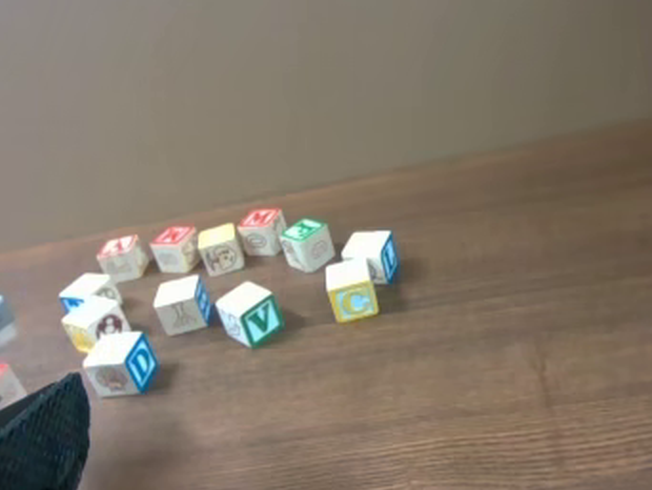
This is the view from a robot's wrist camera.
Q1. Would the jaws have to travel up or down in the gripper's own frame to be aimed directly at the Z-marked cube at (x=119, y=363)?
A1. down

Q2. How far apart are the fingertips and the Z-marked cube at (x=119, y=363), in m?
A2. 0.352

